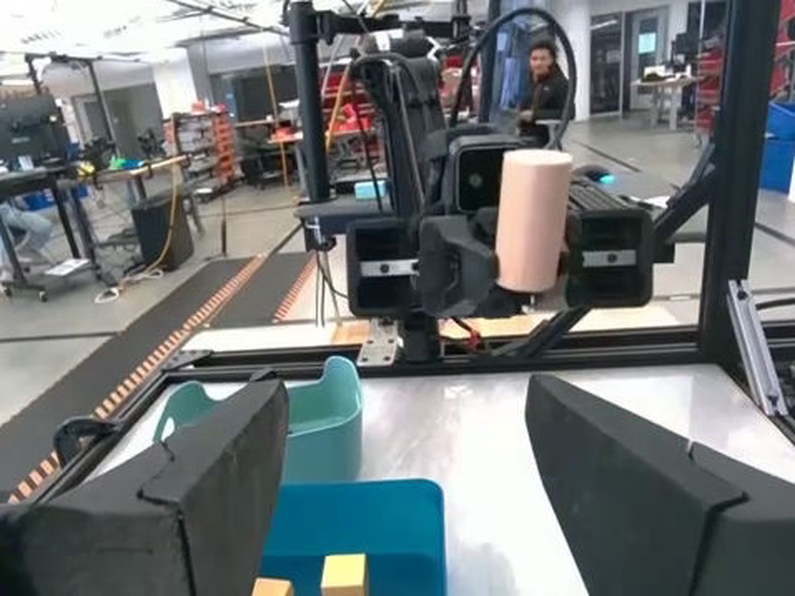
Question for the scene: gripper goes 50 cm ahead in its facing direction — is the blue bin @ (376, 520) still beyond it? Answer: No.
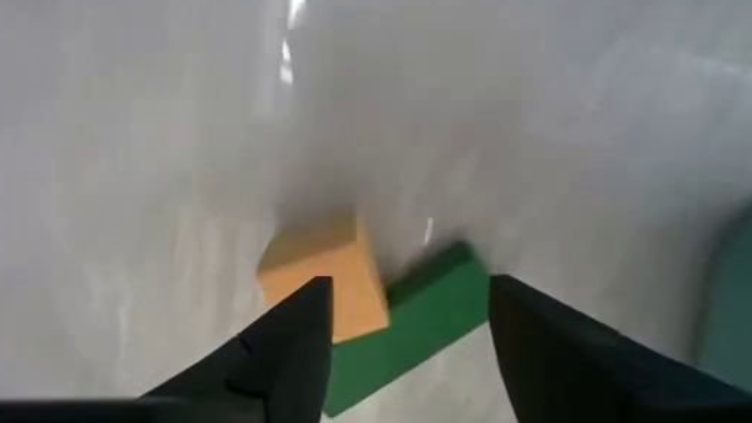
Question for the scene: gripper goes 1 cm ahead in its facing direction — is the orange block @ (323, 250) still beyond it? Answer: Yes.
